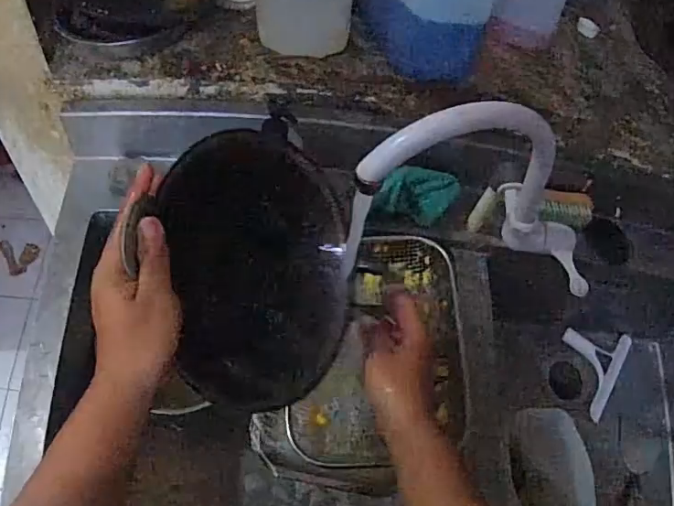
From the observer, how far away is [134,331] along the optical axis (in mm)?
360

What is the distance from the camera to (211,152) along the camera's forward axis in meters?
0.615

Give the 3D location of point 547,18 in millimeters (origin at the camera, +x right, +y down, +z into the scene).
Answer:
(316, -351, 734)

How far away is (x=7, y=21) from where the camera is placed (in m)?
0.581

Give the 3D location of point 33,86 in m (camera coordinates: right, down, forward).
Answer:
(-0.407, -0.254, 0.685)

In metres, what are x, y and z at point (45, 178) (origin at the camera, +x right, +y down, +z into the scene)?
(-0.473, -0.141, 0.841)

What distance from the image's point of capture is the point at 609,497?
0.865 m

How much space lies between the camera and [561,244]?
62.4 cm

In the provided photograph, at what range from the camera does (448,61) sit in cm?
71.1

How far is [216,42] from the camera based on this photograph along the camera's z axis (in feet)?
2.283

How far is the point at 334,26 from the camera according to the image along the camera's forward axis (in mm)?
655

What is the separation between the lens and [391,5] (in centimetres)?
66.2
